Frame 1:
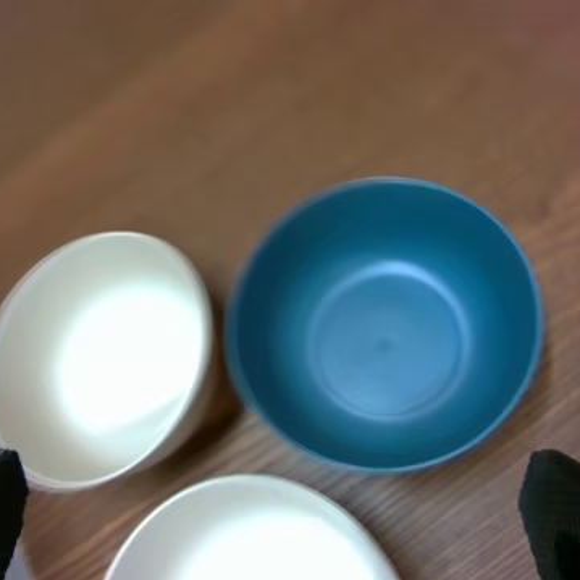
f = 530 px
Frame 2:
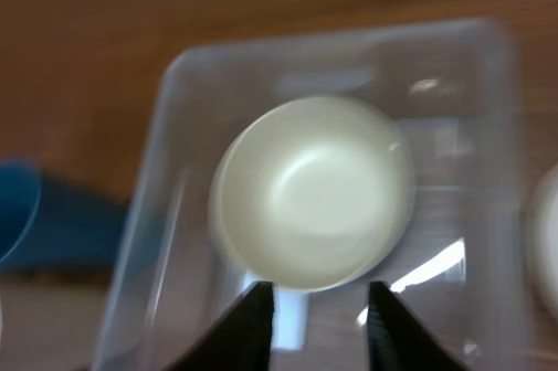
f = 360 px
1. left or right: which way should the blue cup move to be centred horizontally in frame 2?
right
